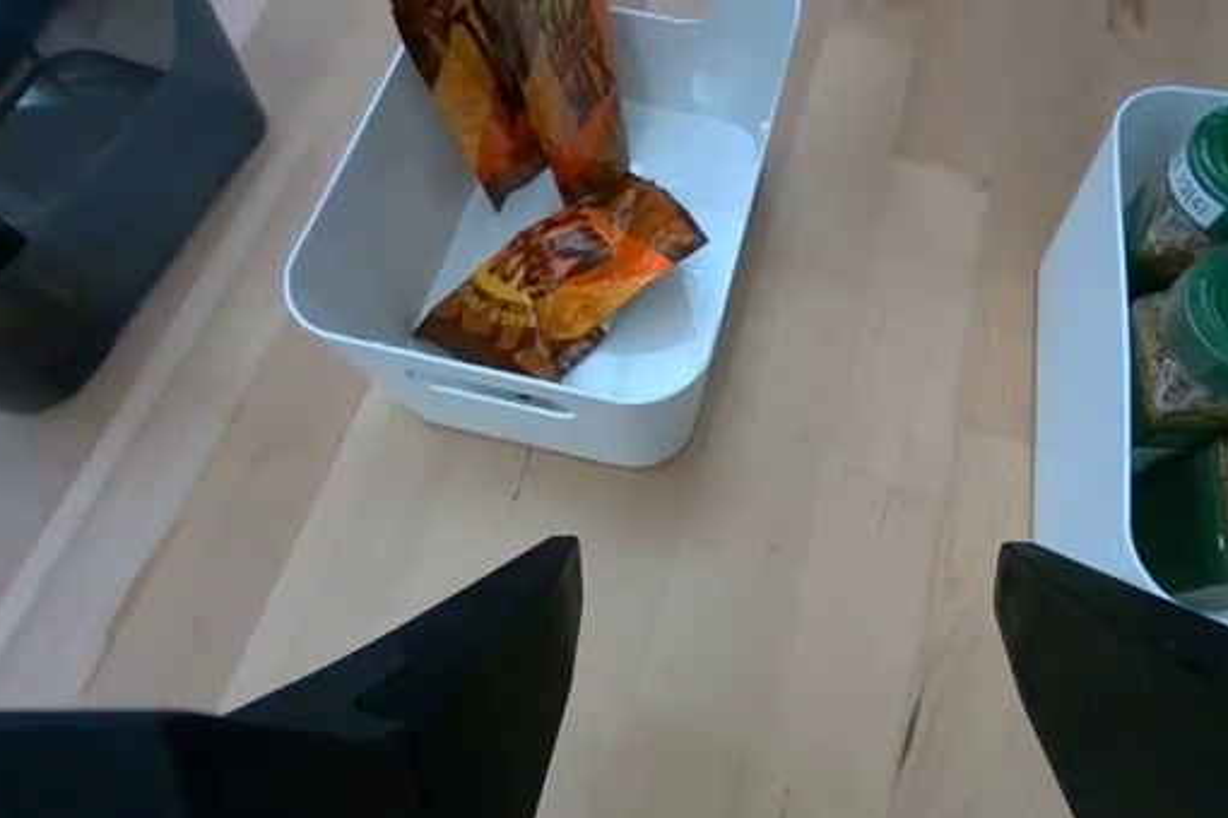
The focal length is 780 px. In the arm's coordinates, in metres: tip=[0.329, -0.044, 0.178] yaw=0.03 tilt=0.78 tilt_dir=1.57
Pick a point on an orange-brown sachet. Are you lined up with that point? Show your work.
Orange-brown sachet: pixel (526, 316)
Spot straight below the gripper: (716, 712)
Error right in the image ≈ -0.073 m
Error up in the image ≈ 0.142 m
Image right, in the arm's axes = (cos(yaw), sin(yaw)) = (cos(0.03), sin(0.03)) = (1.000, 0.030)
Image up, in the arm's axes = (-sin(yaw), cos(yaw)) = (-0.030, 1.000)
Move = error right × image right + error up × image up = -0.073 × (1.000, 0.030) + 0.142 × (-0.030, 1.000) = (-0.077, 0.140) m
Goal = tip + move = (0.329, -0.044) + (-0.077, 0.140) = (0.252, 0.096) m
Distance to move = √((-0.077)² + 0.140²) = 0.160 m
Lined up (within 0.02 m)? 0.160 ≥ 0.02, so no
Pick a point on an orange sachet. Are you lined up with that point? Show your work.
Orange sachet: pixel (579, 140)
Spot straight below the gripper: (716, 712)
Error right in the image ≈ -0.056 m
Error up in the image ≈ 0.215 m
Image right, in the arm's axes = (cos(yaw), sin(yaw)) = (cos(0.03), sin(0.03)) = (1.000, 0.030)
Image up, in the arm's axes = (-sin(yaw), cos(yaw)) = (-0.030, 1.000)
Move = error right × image right + error up × image up = -0.056 × (1.000, 0.030) + 0.215 × (-0.030, 1.000) = (-0.062, 0.213) m
Goal = tip + move = (0.329, -0.044) + (-0.062, 0.213) = (0.267, 0.169) m
Distance to move = √((-0.062)² + 0.213²) = 0.222 m
Lined up (within 0.02 m)? 0.222 ≥ 0.02, so no
